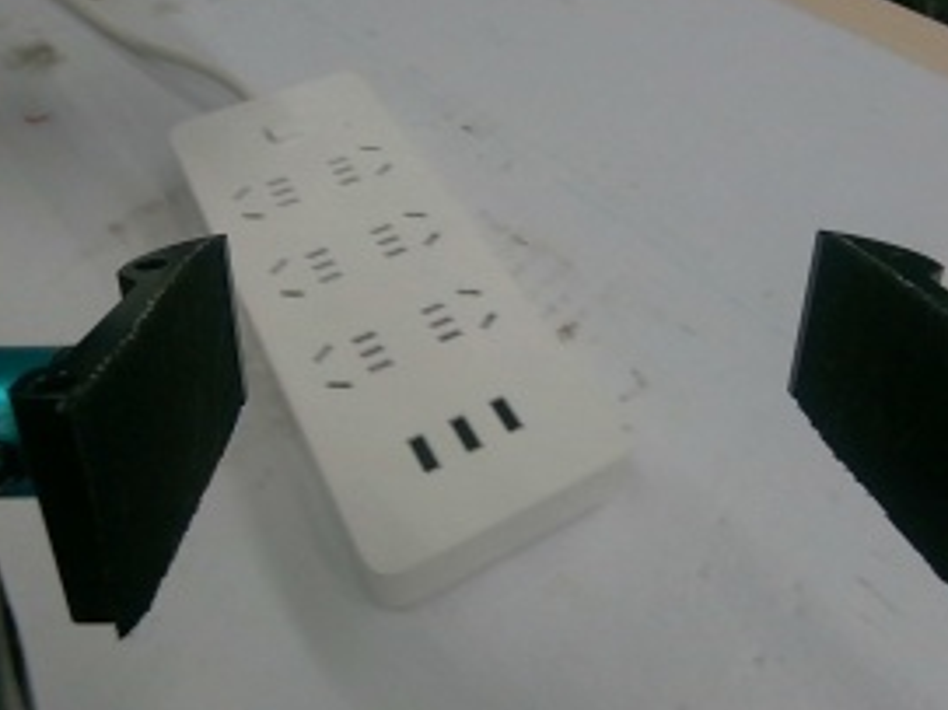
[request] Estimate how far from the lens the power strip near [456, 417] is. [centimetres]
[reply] 22.9 cm.
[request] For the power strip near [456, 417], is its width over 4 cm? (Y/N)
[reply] Y
